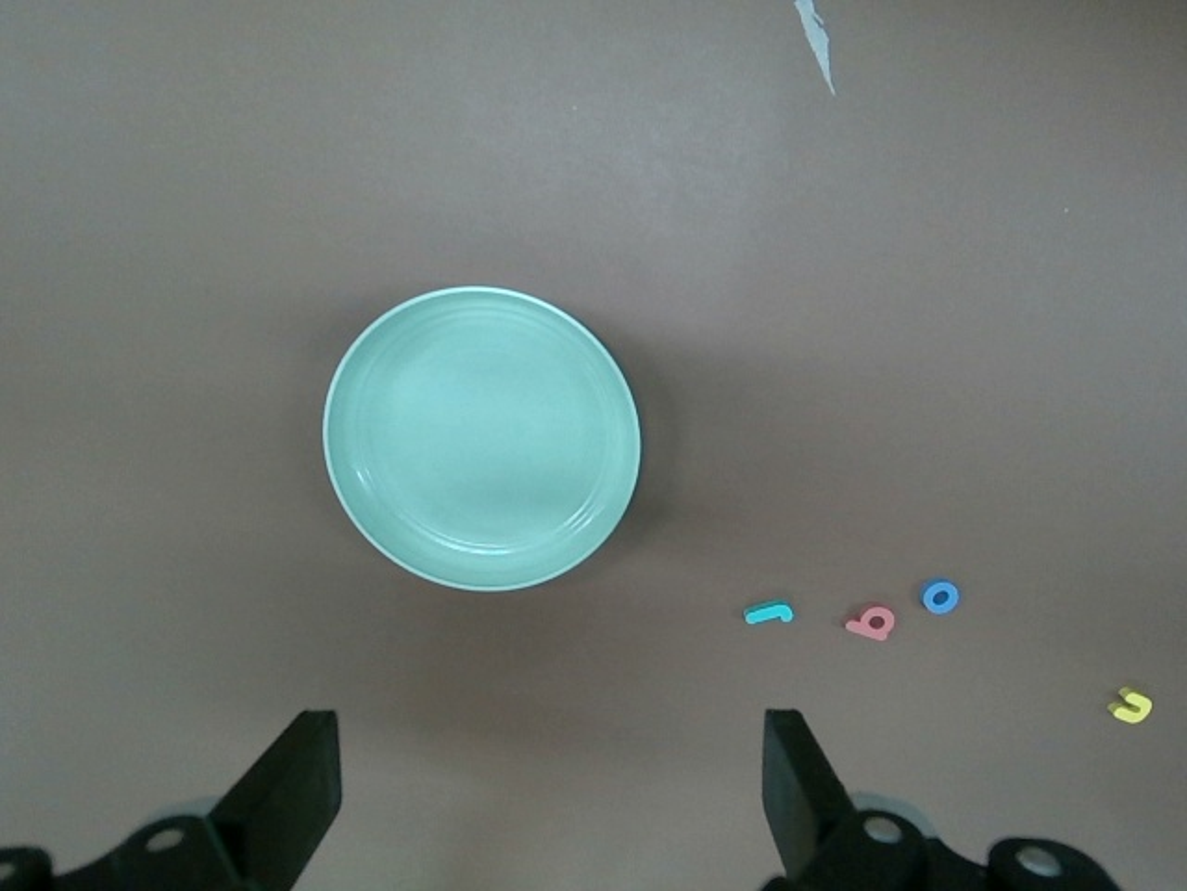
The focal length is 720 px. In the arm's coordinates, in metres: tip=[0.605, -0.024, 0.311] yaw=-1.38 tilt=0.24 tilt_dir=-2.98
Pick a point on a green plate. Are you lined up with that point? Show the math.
Green plate: at (479, 435)
Where the gripper would land: (584, 395)
Offset right in the picture ~ -0.069 m
Offset up in the picture ~ -0.025 m
Picture right, in the arm's axes = (cos(yaw), sin(yaw)) = (cos(-1.38), sin(-1.38)) = (0.190, -0.982)
Picture up, in the arm's axes = (-sin(yaw), cos(yaw)) = (0.982, 0.190)
Move = offset right * picture right + offset up * picture up = -0.069 * (0.190, -0.982) + (-0.025) * (0.982, 0.190) = (-0.038, 0.063) m
Target = tip + move = (0.605, -0.024) + (-0.038, 0.063) = (0.567, 0.039) m
Length of the move = sqrt((-0.038)**2 + 0.063**2) = 0.074 m
Lined up (within 0.02 m)? 0.074 >= 0.02, so no
